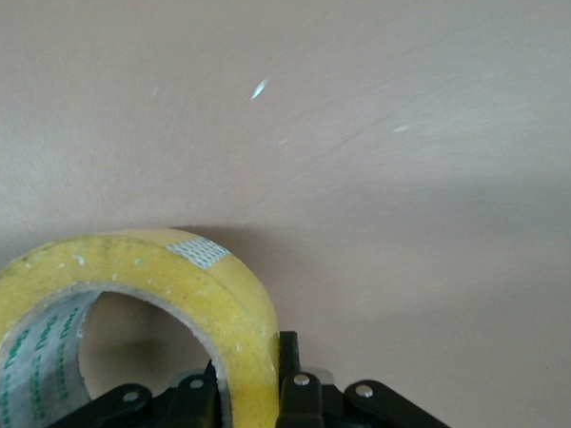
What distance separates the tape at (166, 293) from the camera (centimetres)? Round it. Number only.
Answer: 11
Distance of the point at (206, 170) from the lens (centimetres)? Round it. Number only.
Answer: 18
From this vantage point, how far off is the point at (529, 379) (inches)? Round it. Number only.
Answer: 7
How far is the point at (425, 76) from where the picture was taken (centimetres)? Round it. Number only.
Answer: 18
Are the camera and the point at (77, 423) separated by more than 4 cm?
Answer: Yes.
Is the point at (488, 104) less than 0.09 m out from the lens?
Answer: No.
